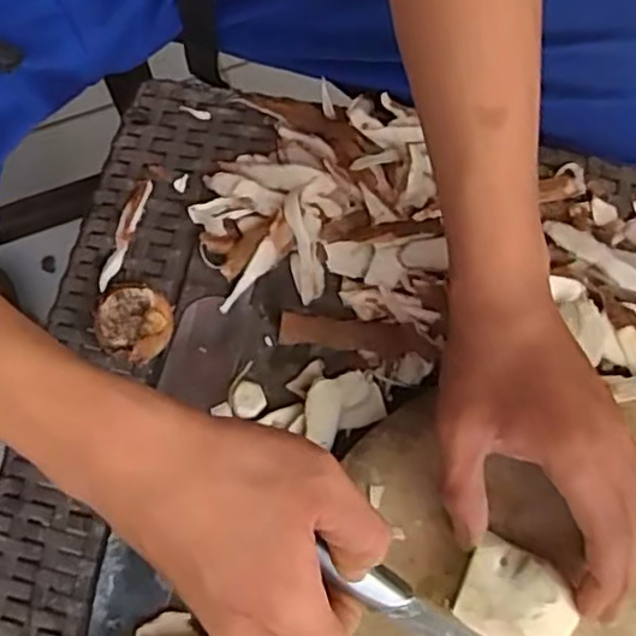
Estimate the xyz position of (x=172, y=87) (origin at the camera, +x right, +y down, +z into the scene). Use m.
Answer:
(-0.090, -0.142, 0.431)

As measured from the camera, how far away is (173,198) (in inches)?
16.25

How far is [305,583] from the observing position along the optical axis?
0.874 ft

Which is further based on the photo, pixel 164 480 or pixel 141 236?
pixel 141 236

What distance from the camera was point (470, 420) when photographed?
336 mm

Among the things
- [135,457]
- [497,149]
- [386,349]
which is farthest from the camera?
[386,349]

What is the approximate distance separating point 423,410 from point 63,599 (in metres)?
0.20

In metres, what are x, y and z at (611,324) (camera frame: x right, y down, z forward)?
(0.150, 0.001, 0.406)

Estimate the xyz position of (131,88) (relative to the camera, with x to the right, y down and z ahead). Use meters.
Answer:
(-0.165, -0.202, 0.613)

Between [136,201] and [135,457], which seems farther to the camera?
[136,201]

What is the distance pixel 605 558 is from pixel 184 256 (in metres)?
0.25

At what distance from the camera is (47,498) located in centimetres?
37.0

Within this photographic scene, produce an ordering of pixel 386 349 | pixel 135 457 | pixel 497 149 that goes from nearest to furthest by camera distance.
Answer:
pixel 135 457 → pixel 497 149 → pixel 386 349

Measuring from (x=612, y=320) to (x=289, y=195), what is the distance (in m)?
0.18

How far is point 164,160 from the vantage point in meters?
0.42

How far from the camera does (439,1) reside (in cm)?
30.4

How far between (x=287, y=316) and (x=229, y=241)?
53mm

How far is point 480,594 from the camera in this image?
1.125ft

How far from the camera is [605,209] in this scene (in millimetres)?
433

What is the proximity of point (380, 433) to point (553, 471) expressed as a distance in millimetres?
87

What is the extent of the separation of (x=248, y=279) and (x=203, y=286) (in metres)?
0.03

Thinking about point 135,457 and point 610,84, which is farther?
point 610,84

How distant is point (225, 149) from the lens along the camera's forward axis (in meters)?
0.42
